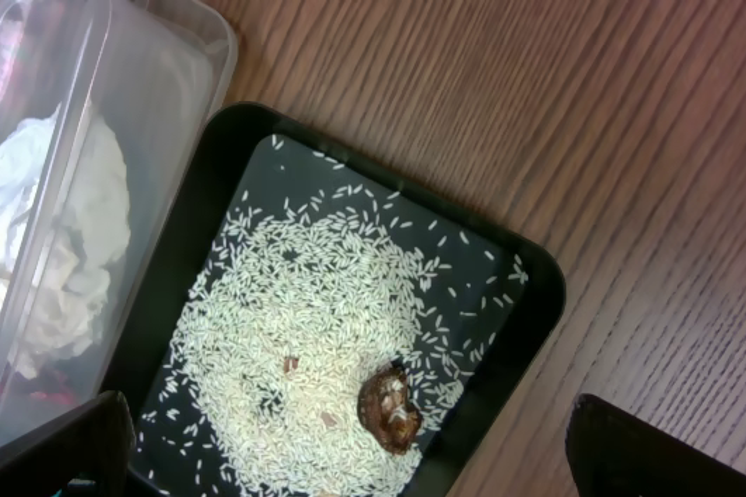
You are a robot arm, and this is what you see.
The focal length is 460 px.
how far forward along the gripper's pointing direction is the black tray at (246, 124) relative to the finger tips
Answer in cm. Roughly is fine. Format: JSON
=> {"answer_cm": 17}
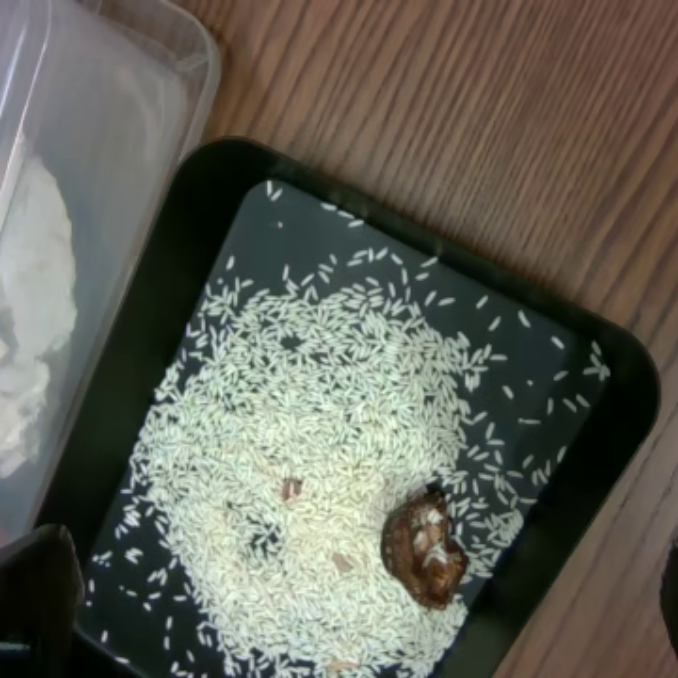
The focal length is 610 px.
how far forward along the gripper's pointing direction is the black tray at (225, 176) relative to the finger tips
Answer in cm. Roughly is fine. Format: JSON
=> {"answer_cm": 17}
